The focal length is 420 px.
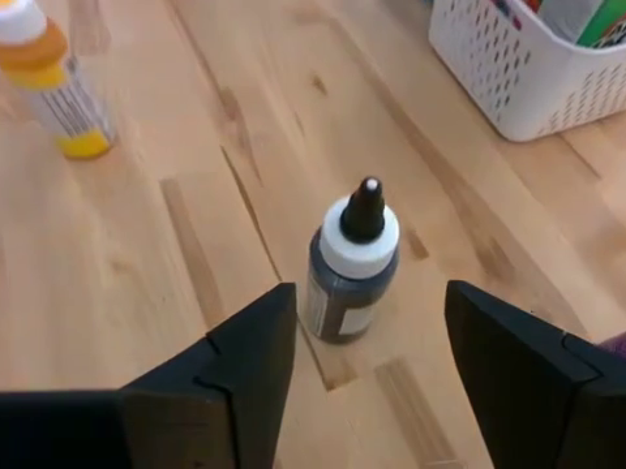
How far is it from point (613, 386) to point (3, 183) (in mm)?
311

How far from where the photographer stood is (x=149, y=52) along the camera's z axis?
32.5 cm

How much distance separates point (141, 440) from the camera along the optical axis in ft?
0.129

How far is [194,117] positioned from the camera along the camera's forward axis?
0.295m

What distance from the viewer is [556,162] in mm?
286

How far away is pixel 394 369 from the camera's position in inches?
8.49

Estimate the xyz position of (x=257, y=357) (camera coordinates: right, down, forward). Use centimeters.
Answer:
(-0.9, 2.1, 7.3)

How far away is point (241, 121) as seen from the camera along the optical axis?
29.5 cm

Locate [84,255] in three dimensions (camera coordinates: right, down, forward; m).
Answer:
(-0.126, 0.012, 0.242)

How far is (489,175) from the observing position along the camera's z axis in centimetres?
27.9

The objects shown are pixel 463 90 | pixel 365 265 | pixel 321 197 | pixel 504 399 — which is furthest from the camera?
pixel 463 90

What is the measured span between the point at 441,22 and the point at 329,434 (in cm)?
28.8

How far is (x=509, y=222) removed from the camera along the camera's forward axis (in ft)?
0.858

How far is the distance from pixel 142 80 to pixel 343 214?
238mm

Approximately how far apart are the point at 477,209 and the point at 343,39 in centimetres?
18.0

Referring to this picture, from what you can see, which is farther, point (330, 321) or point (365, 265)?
point (330, 321)

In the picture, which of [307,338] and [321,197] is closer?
[307,338]
